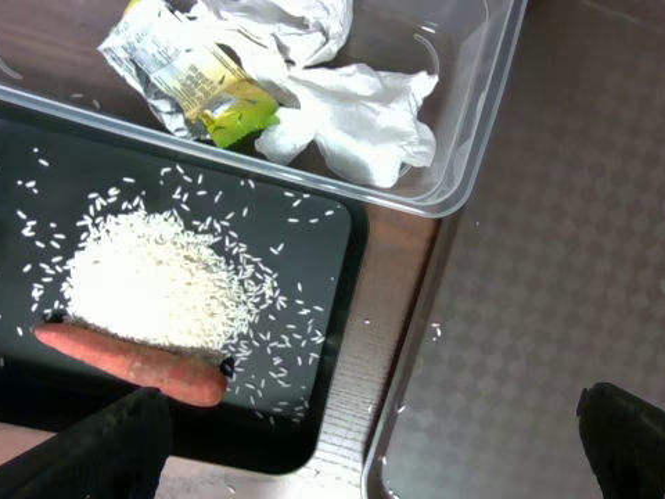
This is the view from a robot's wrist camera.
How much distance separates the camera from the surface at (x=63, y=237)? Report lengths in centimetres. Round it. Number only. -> 31
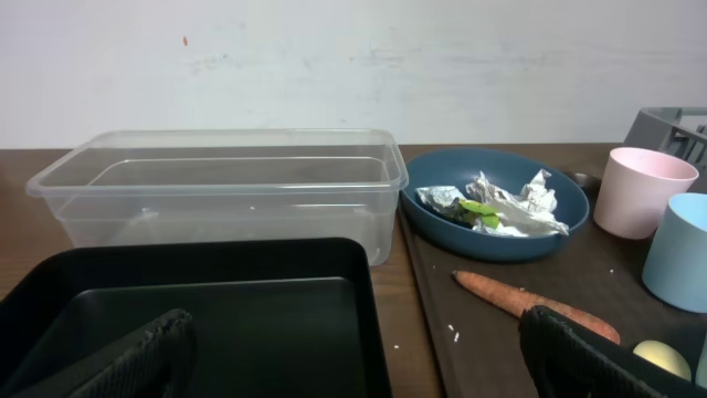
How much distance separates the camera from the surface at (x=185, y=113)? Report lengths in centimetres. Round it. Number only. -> 58
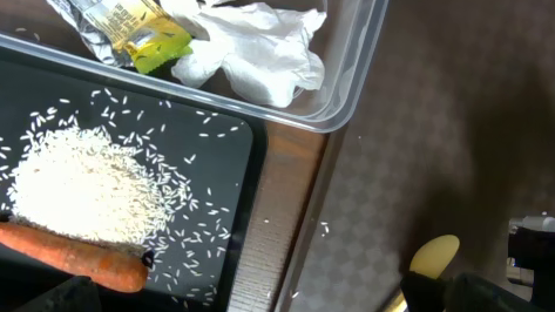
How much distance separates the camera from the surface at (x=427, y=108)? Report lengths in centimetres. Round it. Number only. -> 32
